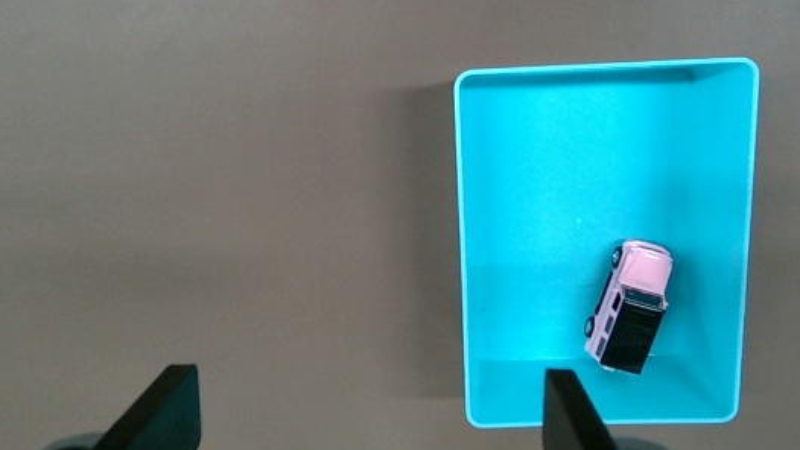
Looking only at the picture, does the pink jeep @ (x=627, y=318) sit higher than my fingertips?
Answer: yes
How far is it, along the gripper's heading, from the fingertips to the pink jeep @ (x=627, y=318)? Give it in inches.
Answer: 15
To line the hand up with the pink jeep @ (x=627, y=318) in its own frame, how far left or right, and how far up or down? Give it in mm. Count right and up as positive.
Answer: [212, -125]
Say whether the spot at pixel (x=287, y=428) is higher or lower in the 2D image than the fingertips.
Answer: lower
